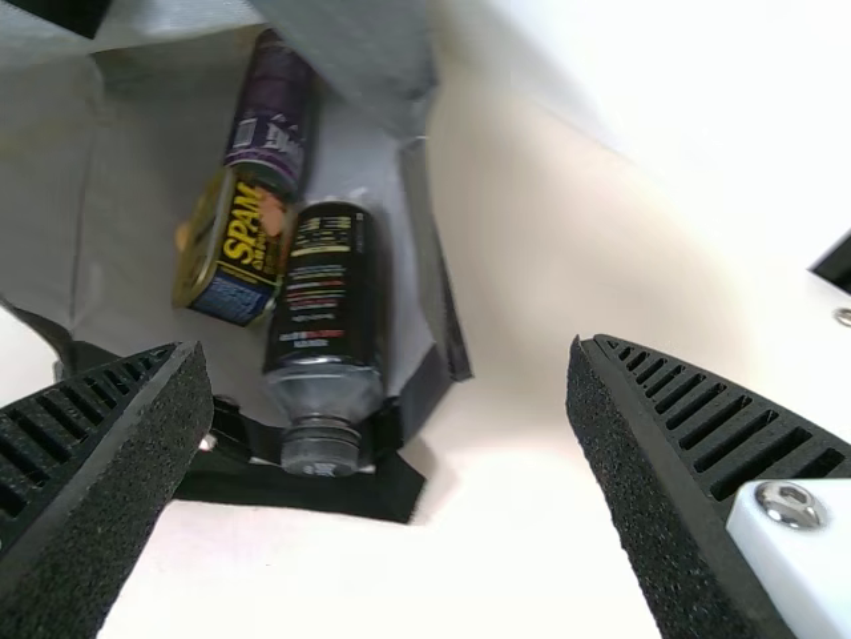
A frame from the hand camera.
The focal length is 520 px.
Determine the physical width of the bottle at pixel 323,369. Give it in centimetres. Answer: 6.5 cm
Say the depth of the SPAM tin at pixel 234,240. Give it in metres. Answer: 0.332 m
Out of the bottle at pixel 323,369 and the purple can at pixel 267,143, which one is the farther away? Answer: the purple can
